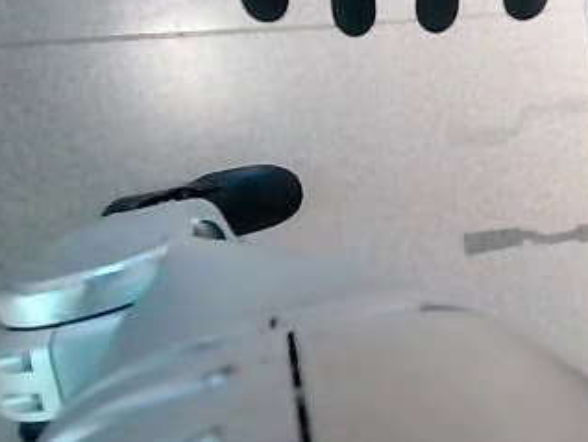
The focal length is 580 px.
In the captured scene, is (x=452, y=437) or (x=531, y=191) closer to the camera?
(x=452, y=437)

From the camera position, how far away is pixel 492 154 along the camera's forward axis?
704mm

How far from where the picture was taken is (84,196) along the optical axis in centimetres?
62.0

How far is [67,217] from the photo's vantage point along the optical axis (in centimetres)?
61.8

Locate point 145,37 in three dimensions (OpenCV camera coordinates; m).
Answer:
(-0.144, -0.184, 0.625)

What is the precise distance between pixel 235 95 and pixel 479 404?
583 millimetres

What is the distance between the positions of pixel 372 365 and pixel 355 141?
58.1cm

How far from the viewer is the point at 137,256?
26.8cm

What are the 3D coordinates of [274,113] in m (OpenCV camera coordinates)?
(-0.019, -0.116, 0.644)

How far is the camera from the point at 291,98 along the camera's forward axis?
0.646 metres

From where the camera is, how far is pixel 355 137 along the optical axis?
2.169 ft

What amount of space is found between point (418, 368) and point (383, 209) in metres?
0.583

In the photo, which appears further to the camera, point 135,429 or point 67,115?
point 67,115

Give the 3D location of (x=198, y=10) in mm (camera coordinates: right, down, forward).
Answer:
(-94, -217, 630)

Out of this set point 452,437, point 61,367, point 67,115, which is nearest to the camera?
point 452,437

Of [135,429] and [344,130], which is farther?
[344,130]

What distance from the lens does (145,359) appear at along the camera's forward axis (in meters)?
0.124

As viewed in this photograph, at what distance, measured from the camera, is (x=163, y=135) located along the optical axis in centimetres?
62.8

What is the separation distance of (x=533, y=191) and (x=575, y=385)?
2.257 feet

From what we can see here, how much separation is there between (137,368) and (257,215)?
50.1 cm

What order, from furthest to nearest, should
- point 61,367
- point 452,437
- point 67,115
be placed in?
point 67,115 > point 61,367 > point 452,437

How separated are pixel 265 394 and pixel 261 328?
0.88 inches

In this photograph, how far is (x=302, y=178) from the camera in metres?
0.650
